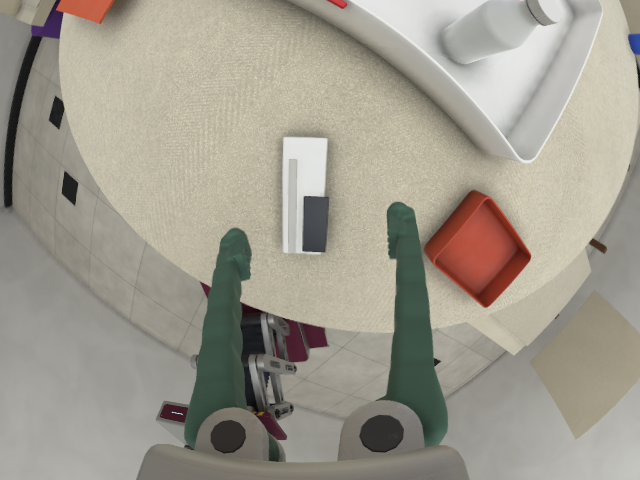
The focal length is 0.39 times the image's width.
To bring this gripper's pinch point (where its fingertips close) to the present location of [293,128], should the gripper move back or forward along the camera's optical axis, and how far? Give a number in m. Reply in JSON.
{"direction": "forward", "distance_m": 0.128}

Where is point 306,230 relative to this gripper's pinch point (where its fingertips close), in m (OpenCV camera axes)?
(-0.016, -0.006, 0.164)

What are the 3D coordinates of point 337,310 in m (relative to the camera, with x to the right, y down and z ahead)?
(0.030, 0.122, 0.422)

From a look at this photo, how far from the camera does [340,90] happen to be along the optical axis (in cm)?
28.0

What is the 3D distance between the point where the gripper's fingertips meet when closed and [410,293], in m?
0.099

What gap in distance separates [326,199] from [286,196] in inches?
2.04

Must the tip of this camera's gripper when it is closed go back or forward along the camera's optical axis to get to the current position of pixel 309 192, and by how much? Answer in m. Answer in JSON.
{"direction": "forward", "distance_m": 0.145}

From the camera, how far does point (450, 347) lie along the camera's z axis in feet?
5.090

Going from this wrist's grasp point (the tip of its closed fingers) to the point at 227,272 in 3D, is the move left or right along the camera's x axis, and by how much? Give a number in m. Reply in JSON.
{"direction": "left", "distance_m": 0.045}

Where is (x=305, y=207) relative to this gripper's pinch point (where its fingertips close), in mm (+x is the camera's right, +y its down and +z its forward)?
(-17, -35, 151)

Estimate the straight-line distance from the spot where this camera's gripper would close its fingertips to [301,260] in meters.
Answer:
0.212

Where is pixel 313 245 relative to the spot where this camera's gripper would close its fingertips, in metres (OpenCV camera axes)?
(-0.007, 0.014, 0.173)

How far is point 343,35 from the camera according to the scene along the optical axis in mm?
247

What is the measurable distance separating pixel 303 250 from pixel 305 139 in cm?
15.0

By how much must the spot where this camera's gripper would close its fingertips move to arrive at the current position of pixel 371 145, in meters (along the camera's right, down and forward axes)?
(0.070, -0.117, 0.137)

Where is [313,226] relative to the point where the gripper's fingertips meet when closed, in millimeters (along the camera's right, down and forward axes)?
(-6, -11, 162)

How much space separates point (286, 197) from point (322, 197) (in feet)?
0.153

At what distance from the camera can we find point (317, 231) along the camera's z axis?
0.338 meters

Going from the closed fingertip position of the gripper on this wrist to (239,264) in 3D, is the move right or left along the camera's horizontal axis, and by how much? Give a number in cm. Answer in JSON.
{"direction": "left", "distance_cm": 4.4}

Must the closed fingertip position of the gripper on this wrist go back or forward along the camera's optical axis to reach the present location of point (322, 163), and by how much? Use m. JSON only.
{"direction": "forward", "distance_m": 0.130}
